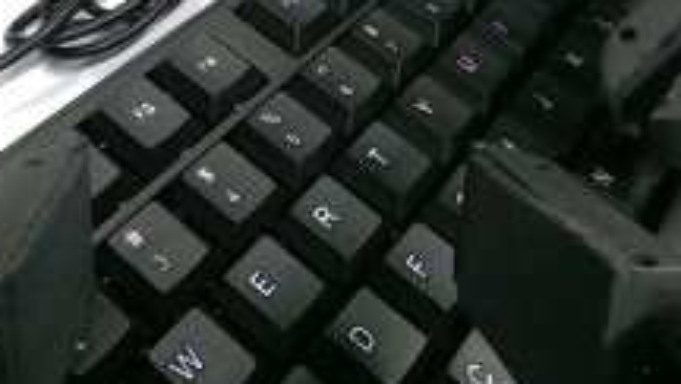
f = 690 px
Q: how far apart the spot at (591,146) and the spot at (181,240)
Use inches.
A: Around 3.8 in, point to point.
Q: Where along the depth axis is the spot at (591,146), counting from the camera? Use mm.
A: About 165 mm from the camera.
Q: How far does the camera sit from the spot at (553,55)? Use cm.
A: The spot at (553,55) sits about 17.5 cm away.
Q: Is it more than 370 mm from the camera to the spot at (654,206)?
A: no
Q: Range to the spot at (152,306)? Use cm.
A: 11.4 cm from the camera.
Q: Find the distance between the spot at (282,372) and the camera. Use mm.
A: Roughly 118 mm from the viewpoint.
